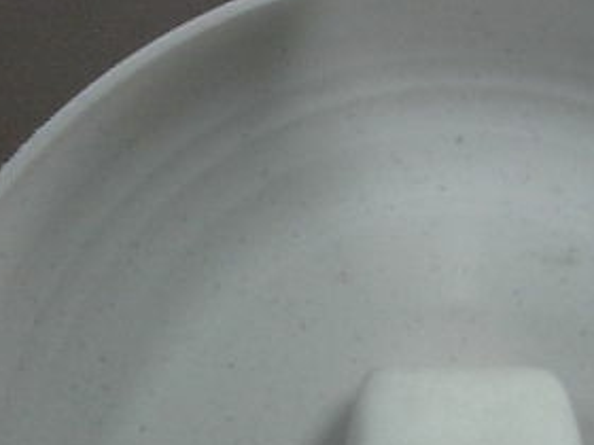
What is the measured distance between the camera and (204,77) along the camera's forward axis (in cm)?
17.0

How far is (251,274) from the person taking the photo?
0.185m

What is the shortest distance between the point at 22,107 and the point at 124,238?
1.45 inches

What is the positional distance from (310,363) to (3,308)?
0.179 feet

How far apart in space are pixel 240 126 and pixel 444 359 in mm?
57

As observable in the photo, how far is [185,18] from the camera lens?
0.193 m

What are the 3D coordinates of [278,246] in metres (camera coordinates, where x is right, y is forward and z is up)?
(-0.003, 0.185, -0.004)

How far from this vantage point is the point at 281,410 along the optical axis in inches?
7.28

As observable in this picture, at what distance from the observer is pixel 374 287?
18.4cm

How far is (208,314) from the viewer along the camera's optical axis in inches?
7.31

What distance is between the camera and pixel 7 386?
17.9 centimetres

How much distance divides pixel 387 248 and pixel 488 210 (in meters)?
0.020

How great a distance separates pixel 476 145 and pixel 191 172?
52mm

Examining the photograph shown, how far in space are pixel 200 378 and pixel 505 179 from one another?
2.64 inches

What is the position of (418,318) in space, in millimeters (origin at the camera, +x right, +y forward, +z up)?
(23, 183, -18)

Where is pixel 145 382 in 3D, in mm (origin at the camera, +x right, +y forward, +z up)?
(-27, 186, -29)

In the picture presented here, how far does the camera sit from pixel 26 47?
0.641 feet

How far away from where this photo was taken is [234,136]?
17.9 cm
